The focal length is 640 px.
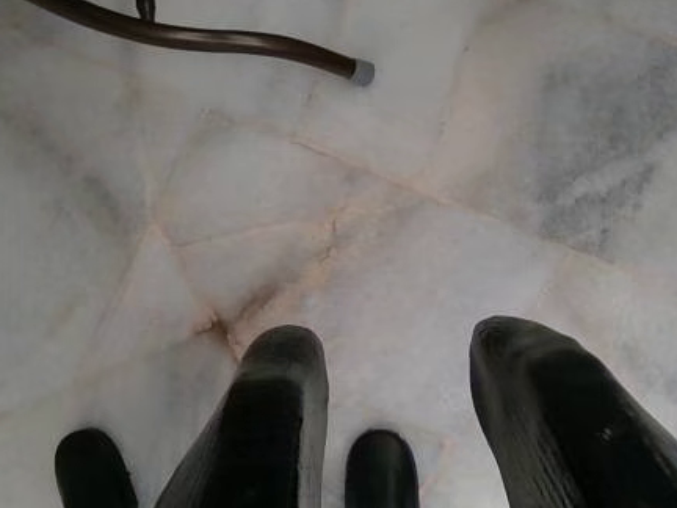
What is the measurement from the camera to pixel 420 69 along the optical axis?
2.271 ft

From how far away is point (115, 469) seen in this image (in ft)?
2.054

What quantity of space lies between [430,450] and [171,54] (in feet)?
1.695

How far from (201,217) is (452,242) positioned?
26.8cm

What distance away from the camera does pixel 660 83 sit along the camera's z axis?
666 millimetres

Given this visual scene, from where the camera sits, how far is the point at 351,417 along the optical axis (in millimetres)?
630

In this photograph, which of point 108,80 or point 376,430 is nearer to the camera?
point 376,430

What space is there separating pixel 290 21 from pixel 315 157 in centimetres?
16.4

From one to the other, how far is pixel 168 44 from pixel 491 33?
1.122ft

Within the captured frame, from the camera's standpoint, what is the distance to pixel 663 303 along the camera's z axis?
62.5 cm

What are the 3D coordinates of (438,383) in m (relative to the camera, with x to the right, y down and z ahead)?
(0.099, 0.130, 0.628)

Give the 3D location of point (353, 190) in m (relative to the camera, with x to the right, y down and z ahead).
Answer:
(0.016, -0.066, 0.673)

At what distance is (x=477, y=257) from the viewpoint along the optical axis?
647mm

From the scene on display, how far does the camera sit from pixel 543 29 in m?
0.689

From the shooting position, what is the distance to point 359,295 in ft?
2.139

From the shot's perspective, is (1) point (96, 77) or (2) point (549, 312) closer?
(2) point (549, 312)

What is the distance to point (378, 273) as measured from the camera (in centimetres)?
65.4

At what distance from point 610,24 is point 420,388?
17.20 inches

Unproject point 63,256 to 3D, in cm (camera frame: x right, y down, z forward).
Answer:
(-30.2, 0.3, 69.2)

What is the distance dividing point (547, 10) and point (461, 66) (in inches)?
4.44
